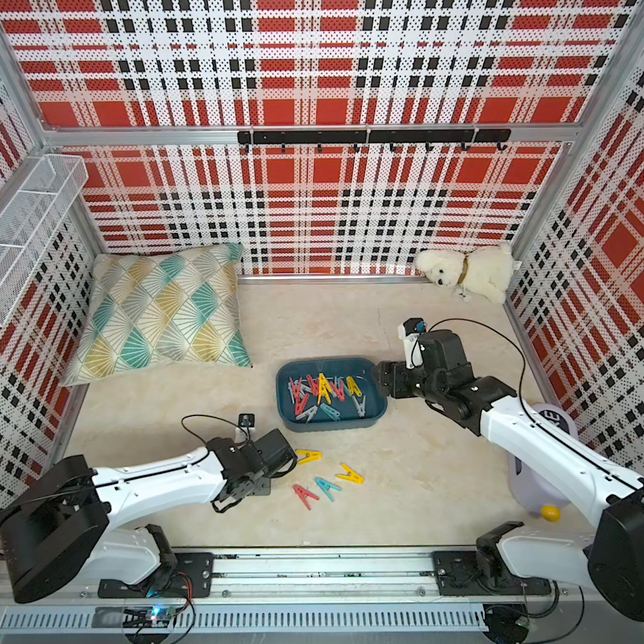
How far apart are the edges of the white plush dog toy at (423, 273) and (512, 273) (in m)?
0.234
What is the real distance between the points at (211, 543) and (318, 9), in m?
1.018
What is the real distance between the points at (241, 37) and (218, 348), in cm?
62.6
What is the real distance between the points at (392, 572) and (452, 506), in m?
0.183
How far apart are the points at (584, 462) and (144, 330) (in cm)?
81.7
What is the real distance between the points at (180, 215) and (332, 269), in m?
0.477
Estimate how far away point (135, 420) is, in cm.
96.7
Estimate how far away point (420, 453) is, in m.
0.903
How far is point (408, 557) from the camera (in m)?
0.784
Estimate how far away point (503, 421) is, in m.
0.550
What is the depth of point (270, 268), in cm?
128.4
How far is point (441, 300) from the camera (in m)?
1.194
